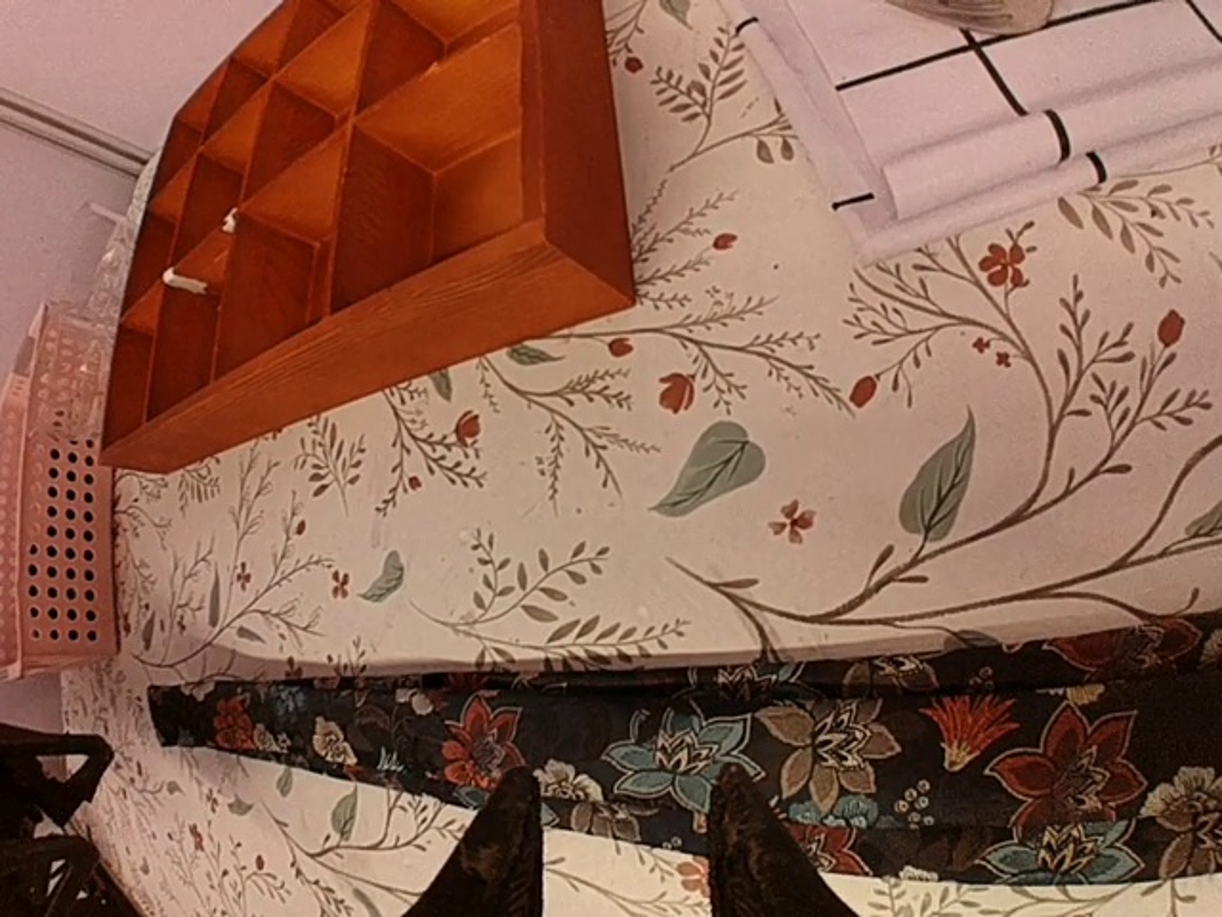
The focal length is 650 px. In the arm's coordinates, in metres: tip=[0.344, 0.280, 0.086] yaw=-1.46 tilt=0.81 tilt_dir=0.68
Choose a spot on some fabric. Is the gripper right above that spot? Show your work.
Fabric: pixel (944, 94)
Spot straight below the gripper: (747, 719)
Offset right in the picture ≈ 0.072 m
Offset up in the picture ≈ 0.162 m
Picture right, in the arm's axes = (cos(yaw), sin(yaw)) = (cos(-1.46), sin(-1.46)) = (0.111, -0.994)
Picture up, in the arm's axes = (-sin(yaw), cos(yaw)) = (0.994, 0.111)
Move = offset right · picture right + offset up · picture up = 0.072 · (0.111, -0.994) + 0.162 · (0.994, 0.111) = (0.169, -0.054) m
Goal = tip + move = (0.344, 0.280) + (0.169, -0.054) = (0.513, 0.226) m
Distance to move = √(0.169² + (-0.054)²) = 0.177 m
Lined up (within 0.02 m)? 0.177 ≥ 0.02, so no
